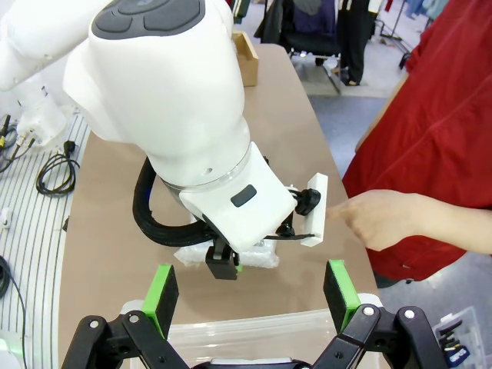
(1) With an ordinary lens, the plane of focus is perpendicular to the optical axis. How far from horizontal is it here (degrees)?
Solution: Roughly 35°
